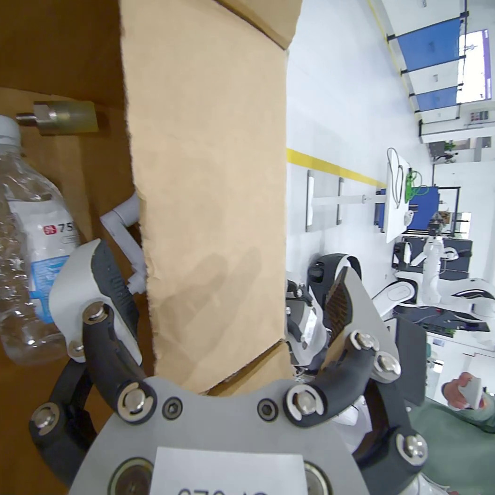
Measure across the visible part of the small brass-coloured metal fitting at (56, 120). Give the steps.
Physical size ≈ 2.7 cm
Opposite edges: (56, 100), (57, 135)
Apparent size = √((57 − 56)² + (135 − 100)²) = 35 px
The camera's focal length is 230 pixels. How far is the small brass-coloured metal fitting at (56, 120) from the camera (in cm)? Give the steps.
Depth = focal length × physical size ÷ apparent size = 230 × 2.7 ÷ 35 = 17.7 cm
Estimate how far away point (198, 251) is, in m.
0.124
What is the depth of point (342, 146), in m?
2.267
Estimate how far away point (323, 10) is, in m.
1.836
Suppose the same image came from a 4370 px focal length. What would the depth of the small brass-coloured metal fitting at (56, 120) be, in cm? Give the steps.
Depth = focal length × physical size ÷ apparent size = 4370 × 2.7 ÷ 35 = 337.1 cm
